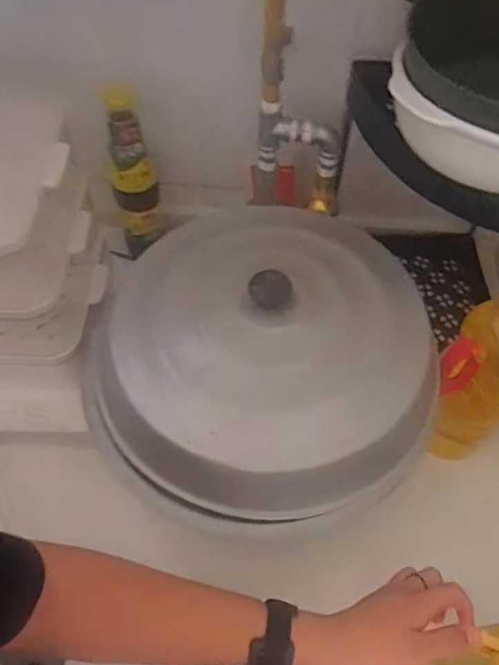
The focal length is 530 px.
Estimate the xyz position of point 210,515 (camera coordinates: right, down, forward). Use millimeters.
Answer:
(-36, 174, 494)

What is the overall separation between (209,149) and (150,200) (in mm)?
114

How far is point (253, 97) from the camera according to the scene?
0.71 m

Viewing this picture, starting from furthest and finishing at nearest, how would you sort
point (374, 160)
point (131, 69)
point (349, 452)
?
point (374, 160), point (131, 69), point (349, 452)

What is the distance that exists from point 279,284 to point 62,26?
0.37 metres

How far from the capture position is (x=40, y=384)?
2.306 feet

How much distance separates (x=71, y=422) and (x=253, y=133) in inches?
18.58

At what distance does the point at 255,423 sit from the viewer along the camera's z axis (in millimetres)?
477

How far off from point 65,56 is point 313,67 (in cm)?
31.6

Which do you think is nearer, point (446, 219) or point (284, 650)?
point (284, 650)

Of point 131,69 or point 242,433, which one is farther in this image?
point 131,69

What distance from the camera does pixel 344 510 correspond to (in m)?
0.50

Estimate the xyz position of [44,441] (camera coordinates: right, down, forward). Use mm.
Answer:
(-271, 146, 702)

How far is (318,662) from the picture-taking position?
16.19 inches

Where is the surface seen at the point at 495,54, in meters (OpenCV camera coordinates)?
(0.269, -0.302, 0.598)

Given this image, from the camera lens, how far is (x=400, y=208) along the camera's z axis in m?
0.84

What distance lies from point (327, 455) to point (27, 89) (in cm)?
53.4

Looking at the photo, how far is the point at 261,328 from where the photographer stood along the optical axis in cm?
51.2

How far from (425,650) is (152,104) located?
695mm

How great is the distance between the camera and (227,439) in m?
0.47

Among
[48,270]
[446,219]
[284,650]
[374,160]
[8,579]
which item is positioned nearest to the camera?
[8,579]

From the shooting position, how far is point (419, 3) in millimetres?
568

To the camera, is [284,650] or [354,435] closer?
[284,650]
